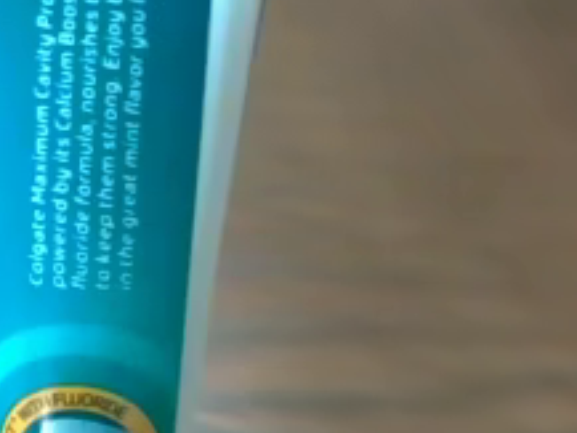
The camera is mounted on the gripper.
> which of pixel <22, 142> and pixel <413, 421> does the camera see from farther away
pixel <413, 421>
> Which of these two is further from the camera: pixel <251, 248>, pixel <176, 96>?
pixel <251, 248>
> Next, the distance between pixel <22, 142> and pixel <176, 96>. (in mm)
roughly 11 millimetres
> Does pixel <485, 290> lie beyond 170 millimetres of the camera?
yes
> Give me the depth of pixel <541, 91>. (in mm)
roughly 309 millimetres
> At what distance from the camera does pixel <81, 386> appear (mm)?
roughly 65 millimetres
